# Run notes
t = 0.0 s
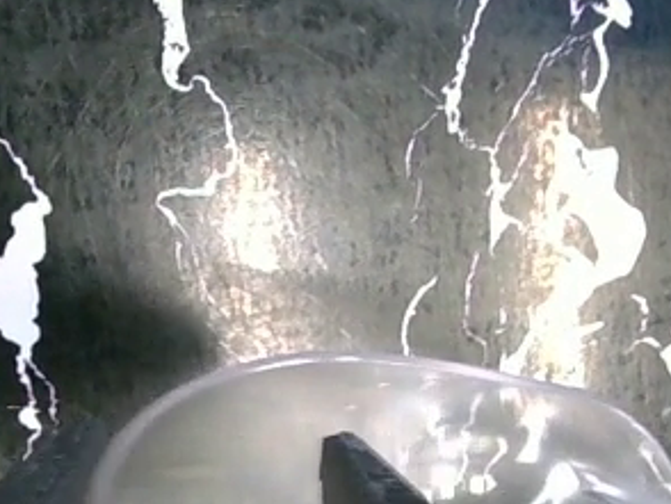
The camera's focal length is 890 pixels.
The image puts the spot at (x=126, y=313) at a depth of 6.7 inches.
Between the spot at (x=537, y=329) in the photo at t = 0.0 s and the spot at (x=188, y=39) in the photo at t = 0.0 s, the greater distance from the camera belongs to the spot at (x=537, y=329) in the photo at t = 0.0 s.
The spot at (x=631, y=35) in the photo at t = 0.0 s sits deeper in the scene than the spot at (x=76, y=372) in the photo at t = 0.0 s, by 1.4 inches.
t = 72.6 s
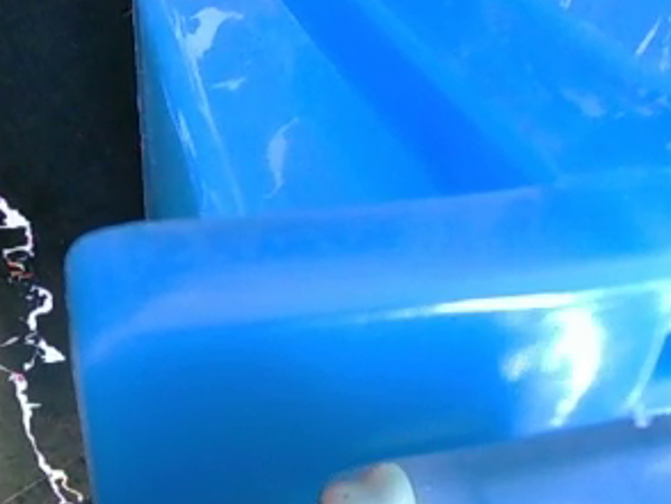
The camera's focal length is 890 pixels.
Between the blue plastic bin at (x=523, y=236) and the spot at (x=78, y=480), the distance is 6.2 inches.
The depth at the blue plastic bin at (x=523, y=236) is 2.3 inches.
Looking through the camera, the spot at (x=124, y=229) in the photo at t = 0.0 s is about 6.6 inches away.
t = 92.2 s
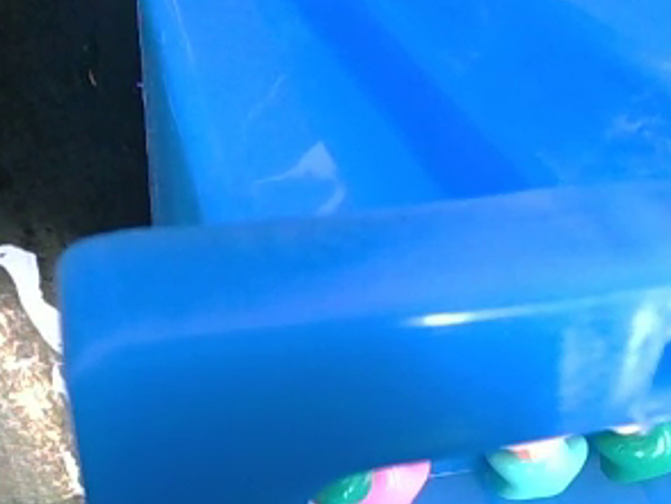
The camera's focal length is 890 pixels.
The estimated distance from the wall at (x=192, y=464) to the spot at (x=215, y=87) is 2.3 inches.
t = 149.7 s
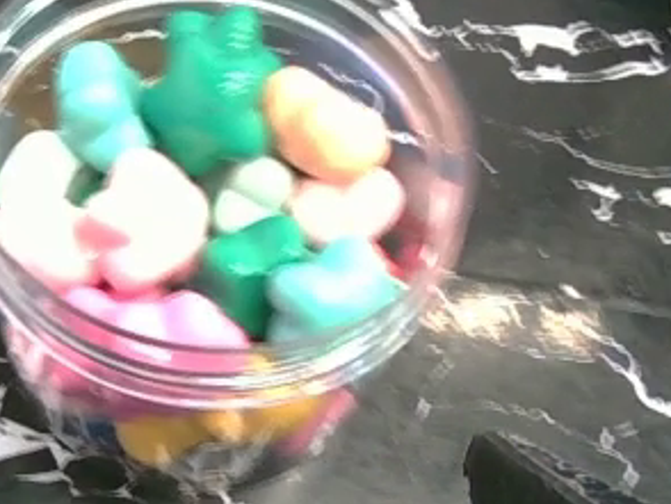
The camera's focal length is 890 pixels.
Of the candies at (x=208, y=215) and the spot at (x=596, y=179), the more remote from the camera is the spot at (x=596, y=179).
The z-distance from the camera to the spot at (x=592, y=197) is 9.0 inches.
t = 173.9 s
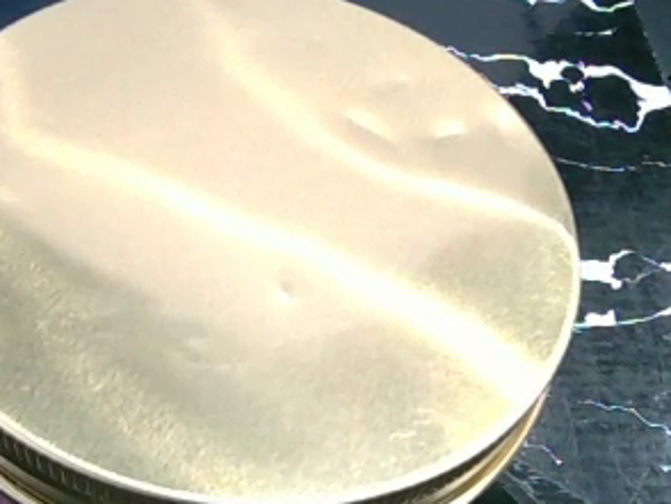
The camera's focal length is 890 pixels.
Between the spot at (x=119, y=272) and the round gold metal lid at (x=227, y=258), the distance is 0.5 inches.
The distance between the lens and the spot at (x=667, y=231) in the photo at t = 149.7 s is 9.0 inches.
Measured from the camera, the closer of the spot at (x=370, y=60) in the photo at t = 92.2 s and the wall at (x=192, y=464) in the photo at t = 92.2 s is the wall at (x=192, y=464) in the photo at t = 92.2 s.
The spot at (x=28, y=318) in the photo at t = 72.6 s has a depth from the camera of 6.9 inches.
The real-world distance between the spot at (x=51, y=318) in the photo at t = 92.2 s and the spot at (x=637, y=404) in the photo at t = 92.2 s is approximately 5.9 inches.
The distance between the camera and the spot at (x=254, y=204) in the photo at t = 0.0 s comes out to 6.9 inches.
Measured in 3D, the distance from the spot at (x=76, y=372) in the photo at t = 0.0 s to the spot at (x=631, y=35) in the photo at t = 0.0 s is 5.4 inches.
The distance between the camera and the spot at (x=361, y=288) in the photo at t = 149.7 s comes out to 5.7 inches.
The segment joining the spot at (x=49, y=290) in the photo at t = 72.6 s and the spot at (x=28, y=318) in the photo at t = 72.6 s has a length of 0.3 inches.
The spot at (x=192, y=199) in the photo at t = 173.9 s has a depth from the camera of 3.9 inches.
